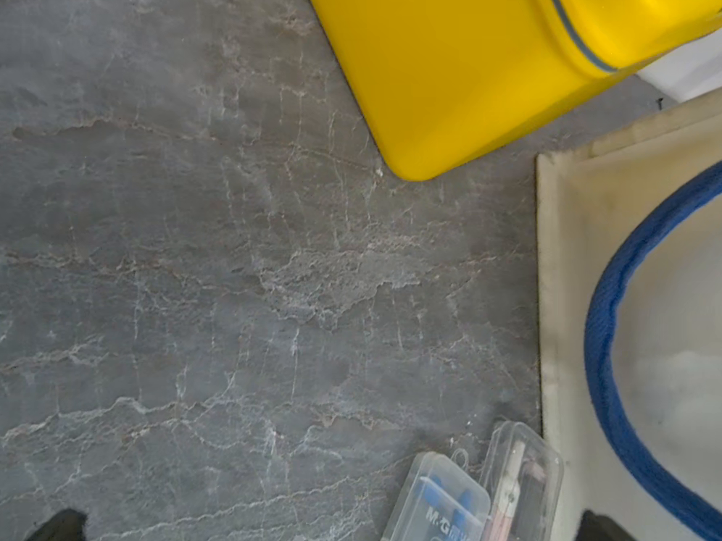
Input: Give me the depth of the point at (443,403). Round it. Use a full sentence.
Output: The point at (443,403) sits 27 cm from the camera.
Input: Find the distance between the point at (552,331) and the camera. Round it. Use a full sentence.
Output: From the viewpoint of this photo, the point at (552,331) is 32 cm away.
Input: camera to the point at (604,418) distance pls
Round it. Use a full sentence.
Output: Relative to the camera, the point at (604,418) sits at a depth of 24 cm.
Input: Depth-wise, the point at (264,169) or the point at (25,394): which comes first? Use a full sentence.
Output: Between the point at (264,169) and the point at (25,394), the lens is nearest to the point at (25,394).
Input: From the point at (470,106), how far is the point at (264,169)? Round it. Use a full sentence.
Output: The distance separating the point at (470,106) and the point at (264,169) is roughly 10 cm.
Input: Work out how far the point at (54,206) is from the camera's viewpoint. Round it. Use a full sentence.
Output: Looking through the camera, the point at (54,206) is about 19 cm away.
